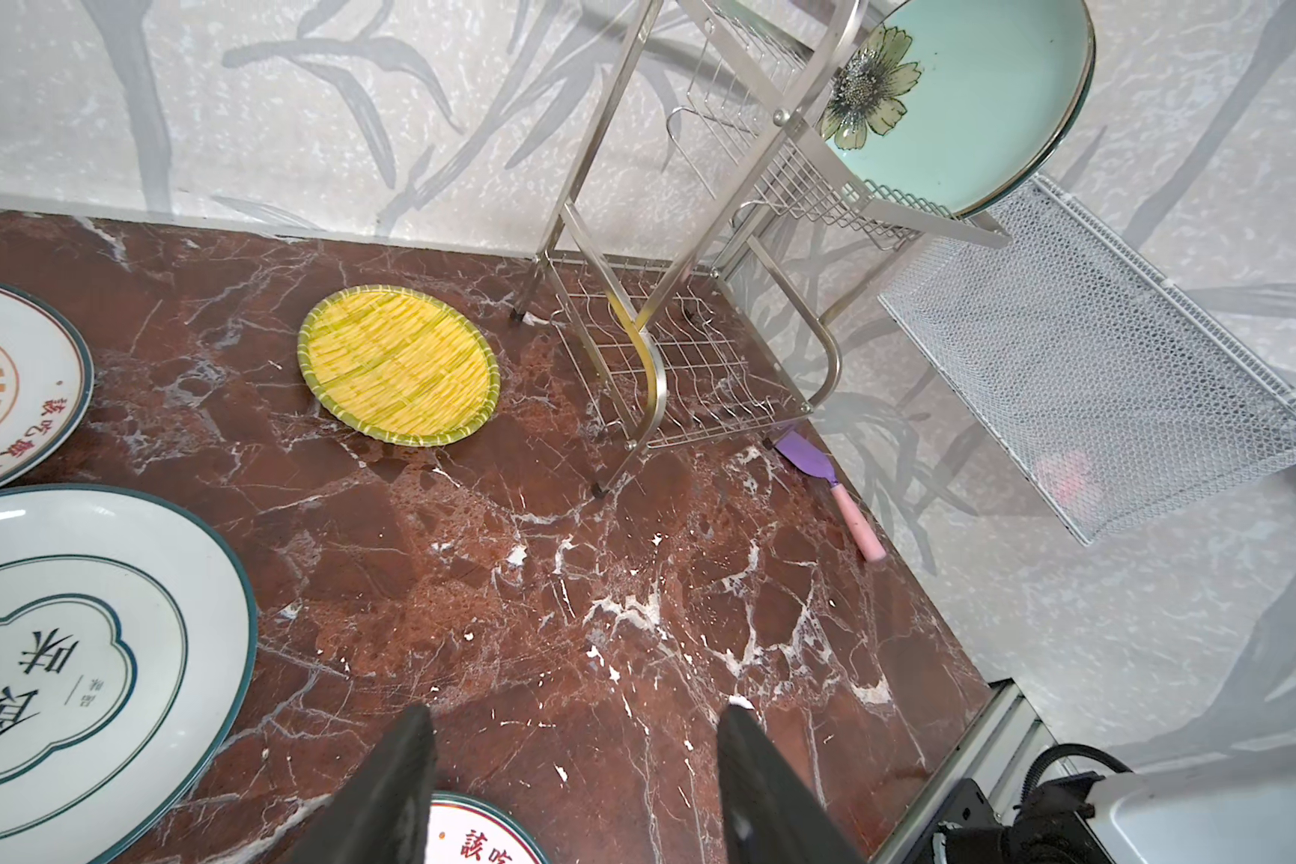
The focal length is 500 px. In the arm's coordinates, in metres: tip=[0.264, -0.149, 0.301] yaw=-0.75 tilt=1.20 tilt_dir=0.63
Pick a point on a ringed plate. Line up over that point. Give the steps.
Ringed plate: pixel (45, 685)
Spot straight below the gripper: (360, 847)
Offset right in the picture ≈ -0.178 m
Offset up in the picture ≈ 0.062 m
Picture right, in the arm's axes = (cos(yaw), sin(yaw)) = (cos(-0.75), sin(-0.75)) = (0.732, -0.682)
Picture up, in the arm's axes = (-sin(yaw), cos(yaw)) = (0.682, 0.732)
Move = offset right · picture right + offset up · picture up = -0.178 · (0.732, -0.682) + 0.062 · (0.682, 0.732) = (-0.088, 0.167) m
Goal = tip + move = (0.264, -0.149) + (-0.088, 0.167) = (0.176, 0.018) m
Length of the move = √((-0.088)² + 0.167²) = 0.189 m
Lined up to begin with (within 0.02 m)? 0.189 ≥ 0.02, so no
